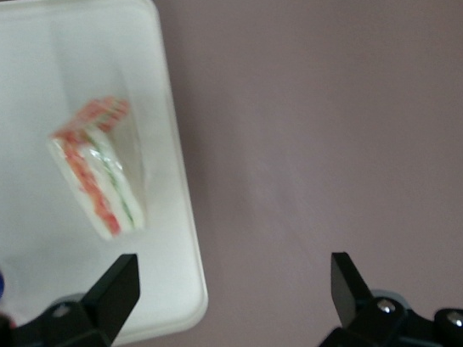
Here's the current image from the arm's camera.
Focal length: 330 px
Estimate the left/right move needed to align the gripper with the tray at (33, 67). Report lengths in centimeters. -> 23 centimeters left
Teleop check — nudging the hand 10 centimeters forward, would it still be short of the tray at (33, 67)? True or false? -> true
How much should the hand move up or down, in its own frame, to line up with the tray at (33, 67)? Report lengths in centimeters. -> 11 centimeters up
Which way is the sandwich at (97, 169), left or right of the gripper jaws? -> left
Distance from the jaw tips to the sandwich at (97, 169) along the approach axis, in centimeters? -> 13 centimeters
